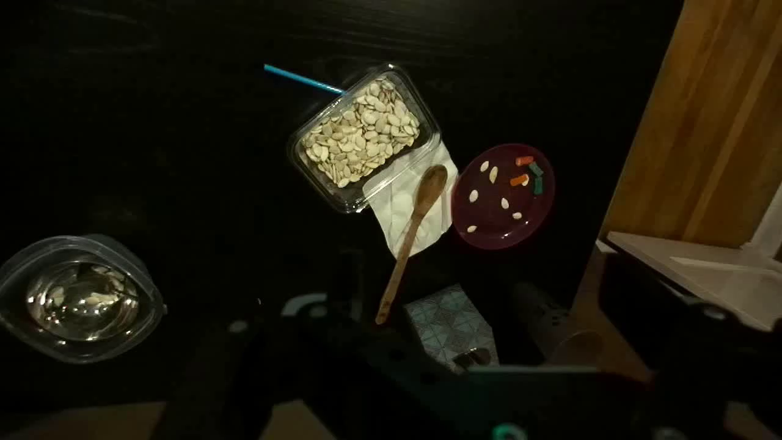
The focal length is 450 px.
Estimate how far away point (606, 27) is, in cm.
68.3
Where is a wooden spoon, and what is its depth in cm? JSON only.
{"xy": [430, 190], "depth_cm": 70.9}
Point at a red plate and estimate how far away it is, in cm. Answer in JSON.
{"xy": [489, 228], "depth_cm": 78.3}
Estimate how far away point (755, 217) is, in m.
2.085
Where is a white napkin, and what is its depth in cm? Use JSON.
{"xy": [396, 204], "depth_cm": 70.6}
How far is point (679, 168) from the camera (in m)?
1.854
